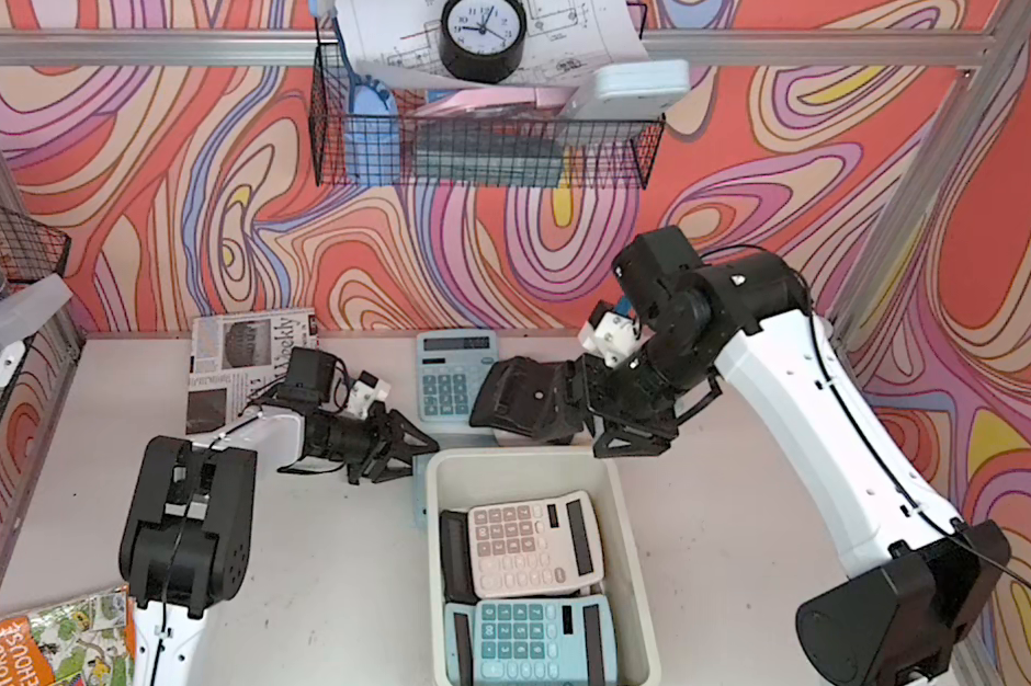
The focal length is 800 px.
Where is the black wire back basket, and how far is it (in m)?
(362, 137), 0.809 m
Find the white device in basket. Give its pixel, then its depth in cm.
(627, 88), 72.2 cm
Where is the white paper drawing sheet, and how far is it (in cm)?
(546, 4), 84.6 cm
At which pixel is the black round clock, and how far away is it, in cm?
(484, 29), 80.0 cm
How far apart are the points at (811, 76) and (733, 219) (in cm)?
21.0
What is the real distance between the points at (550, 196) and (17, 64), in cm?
67.5
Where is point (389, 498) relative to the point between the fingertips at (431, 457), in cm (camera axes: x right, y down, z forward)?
-5.4, 5.2, -1.2
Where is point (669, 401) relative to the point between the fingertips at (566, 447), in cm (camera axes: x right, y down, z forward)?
6.7, -4.5, -11.7
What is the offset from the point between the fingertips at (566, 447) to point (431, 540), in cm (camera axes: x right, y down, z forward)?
-13.4, 10.0, 4.0
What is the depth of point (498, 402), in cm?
107.3
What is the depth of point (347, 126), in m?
0.802
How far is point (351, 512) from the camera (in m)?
1.021
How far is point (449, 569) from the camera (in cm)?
91.6
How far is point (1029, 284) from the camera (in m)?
0.878
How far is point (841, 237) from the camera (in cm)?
114.2
